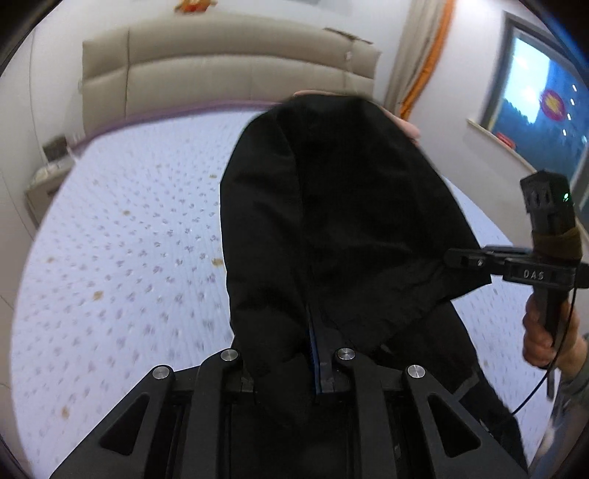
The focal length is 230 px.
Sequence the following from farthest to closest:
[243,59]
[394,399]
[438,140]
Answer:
[438,140] → [243,59] → [394,399]

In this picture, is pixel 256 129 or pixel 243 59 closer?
pixel 256 129

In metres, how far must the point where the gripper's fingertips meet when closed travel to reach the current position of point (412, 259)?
0.11

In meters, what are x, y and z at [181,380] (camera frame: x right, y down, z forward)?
(-0.038, 0.045, 0.063)

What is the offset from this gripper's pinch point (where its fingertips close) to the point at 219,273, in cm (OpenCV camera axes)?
(-11.8, 0.1, 23.3)

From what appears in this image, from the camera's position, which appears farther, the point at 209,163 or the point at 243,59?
the point at 243,59

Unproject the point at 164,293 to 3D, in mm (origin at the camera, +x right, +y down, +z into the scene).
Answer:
(-199, 66, 316)

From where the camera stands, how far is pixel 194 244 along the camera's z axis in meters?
0.39

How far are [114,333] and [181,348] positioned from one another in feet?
0.37

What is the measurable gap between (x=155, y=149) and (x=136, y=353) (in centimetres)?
66.8

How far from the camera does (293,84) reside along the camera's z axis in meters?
1.03

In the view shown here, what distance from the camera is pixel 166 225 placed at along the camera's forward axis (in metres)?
0.41

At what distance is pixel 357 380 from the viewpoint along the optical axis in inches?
2.49

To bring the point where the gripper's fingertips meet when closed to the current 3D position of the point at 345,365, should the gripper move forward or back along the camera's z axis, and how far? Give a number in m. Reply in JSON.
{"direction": "back", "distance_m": 0.059}

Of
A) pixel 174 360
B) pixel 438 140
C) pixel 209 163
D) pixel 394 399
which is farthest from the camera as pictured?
pixel 438 140

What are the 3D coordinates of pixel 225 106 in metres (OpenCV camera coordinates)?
(-0.331, -0.731, 0.945)

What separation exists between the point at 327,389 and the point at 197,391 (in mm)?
42

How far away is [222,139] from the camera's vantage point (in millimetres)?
735

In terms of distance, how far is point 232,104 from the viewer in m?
0.95

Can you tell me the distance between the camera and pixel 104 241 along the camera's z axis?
34.6cm

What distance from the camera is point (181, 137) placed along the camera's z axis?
2.318 ft

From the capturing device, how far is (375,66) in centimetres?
112.7

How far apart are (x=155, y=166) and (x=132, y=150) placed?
205mm

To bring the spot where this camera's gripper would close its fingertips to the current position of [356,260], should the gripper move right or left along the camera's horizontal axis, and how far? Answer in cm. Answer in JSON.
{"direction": "right", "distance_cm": 4.7}

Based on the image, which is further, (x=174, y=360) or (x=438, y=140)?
(x=438, y=140)

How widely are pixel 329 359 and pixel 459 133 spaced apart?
206.2cm

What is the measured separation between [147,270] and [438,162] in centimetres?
213.0
